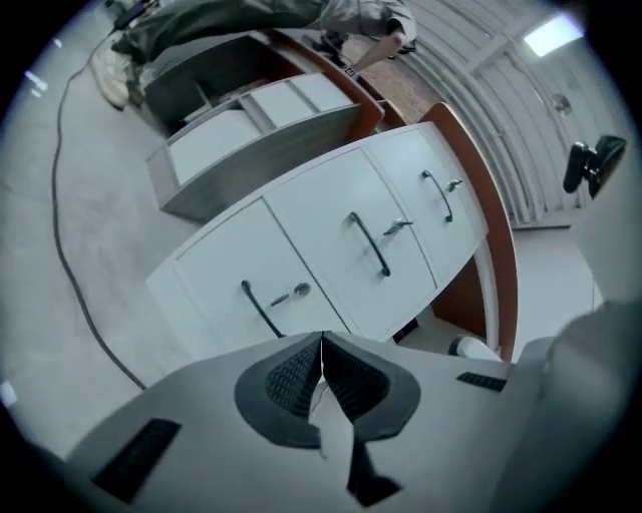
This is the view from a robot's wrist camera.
Query: Am I right that the point at (458, 294) is closer to the camera than the point at (294, 232), or not? Answer in JSON.
Result: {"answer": false}
Query: Depth to the point at (379, 205), please. Report lengths in m. Roughly is fine. Answer in JSON.
Result: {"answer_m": 0.23}
Query: Range to the point at (371, 149)? Report lengths in m. Roughly is fine. Answer in JSON.
Result: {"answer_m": 0.23}
